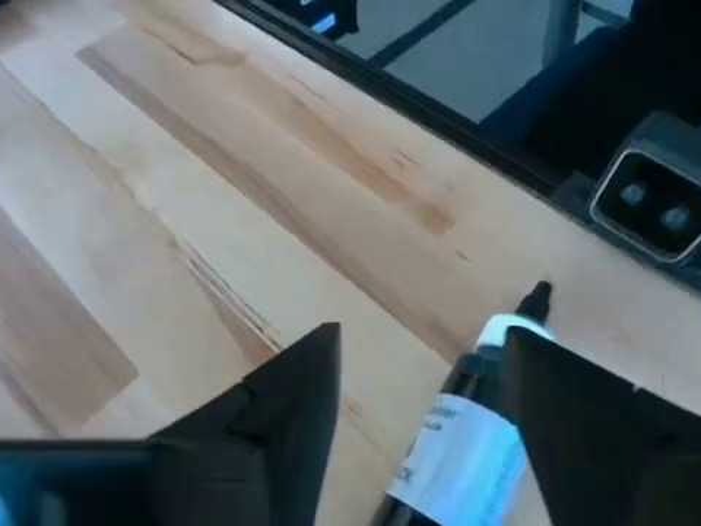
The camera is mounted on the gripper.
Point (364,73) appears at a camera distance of 11.6 inches.
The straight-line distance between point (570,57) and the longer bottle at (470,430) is 10.6 inches.
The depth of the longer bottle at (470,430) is 5.6 inches.
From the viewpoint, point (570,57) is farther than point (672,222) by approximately 4.8 inches.
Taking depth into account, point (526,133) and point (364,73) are 4.2 inches apart.
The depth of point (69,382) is 8.0 inches.
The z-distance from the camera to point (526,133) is 10.2 inches.
